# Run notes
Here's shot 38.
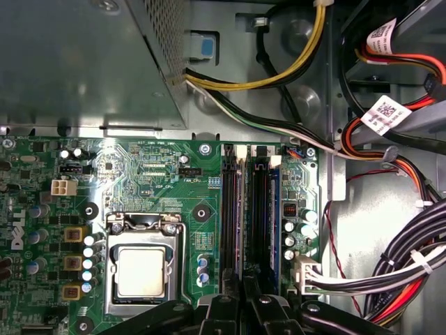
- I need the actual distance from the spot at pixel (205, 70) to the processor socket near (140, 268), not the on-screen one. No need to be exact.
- Somewhere around 15 centimetres.
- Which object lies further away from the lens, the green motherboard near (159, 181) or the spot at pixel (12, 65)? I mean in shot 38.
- the green motherboard near (159, 181)
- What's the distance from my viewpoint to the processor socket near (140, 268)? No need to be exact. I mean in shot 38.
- Estimated at 18 centimetres.
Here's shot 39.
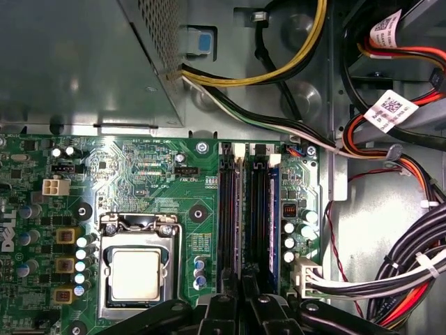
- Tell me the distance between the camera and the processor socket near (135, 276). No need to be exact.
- Close to 17 centimetres.
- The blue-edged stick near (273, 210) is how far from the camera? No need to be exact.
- About 16 centimetres from the camera.
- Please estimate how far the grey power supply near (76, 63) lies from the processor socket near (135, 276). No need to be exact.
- It comes to 13 centimetres.
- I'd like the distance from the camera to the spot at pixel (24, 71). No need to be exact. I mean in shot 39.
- The depth is 10 centimetres.
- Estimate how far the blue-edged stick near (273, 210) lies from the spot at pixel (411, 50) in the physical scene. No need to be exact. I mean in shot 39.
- 10 centimetres
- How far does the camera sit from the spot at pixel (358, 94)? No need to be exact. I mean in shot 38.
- Approximately 20 centimetres.
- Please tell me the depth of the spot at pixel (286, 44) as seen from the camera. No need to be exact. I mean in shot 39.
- Its depth is about 20 centimetres.
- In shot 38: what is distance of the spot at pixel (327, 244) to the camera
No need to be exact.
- 20 centimetres from the camera.
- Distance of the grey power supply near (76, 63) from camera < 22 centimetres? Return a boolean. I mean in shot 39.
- true
